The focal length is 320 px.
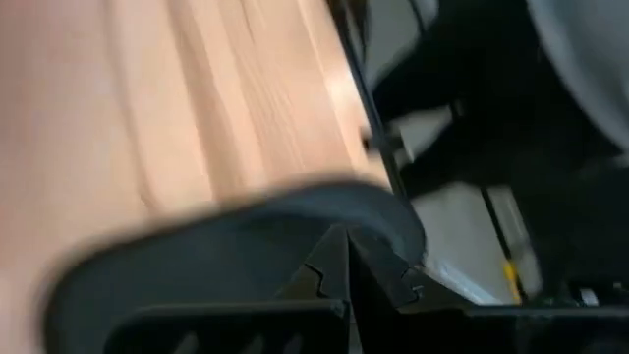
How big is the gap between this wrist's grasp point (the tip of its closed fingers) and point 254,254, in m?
0.14

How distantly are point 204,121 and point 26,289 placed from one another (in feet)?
0.48

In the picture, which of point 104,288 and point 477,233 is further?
point 477,233

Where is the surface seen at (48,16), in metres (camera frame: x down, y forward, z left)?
(-0.110, 0.211, 0.179)

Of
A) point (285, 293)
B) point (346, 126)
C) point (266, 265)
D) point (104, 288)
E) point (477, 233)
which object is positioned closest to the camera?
point (285, 293)

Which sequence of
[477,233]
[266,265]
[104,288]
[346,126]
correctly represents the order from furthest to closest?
1. [477,233]
2. [346,126]
3. [266,265]
4. [104,288]

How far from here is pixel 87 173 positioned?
19.8cm

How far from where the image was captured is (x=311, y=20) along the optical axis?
342 millimetres

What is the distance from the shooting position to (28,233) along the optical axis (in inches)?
6.96

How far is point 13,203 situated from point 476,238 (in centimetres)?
188.4

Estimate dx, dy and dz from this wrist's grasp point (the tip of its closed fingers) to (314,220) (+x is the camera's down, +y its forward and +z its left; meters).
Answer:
(0.014, 0.152, 0.012)

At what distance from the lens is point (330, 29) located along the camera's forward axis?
35.1 cm

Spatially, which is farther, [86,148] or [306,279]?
[86,148]

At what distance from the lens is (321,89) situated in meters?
0.32

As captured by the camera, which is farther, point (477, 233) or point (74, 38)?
point (477, 233)

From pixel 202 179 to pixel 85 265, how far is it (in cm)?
8.7

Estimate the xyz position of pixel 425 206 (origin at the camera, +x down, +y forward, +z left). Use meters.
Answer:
(0.128, 1.585, -0.538)

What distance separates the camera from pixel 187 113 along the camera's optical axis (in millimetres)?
241

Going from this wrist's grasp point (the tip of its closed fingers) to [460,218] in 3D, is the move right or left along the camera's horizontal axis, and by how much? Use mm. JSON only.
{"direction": "right", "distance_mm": 759}

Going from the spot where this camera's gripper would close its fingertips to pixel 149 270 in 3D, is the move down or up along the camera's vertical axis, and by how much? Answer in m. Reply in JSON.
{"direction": "down", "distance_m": 0.038}

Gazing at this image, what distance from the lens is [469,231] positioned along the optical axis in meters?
1.70

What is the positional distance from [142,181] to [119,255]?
1.93 inches

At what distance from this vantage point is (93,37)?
0.22 meters

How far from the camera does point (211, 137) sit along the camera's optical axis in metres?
0.24

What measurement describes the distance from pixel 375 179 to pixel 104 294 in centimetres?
23.8

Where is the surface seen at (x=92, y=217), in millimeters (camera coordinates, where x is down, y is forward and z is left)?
(23, 193, 137)

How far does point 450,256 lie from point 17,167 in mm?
1673
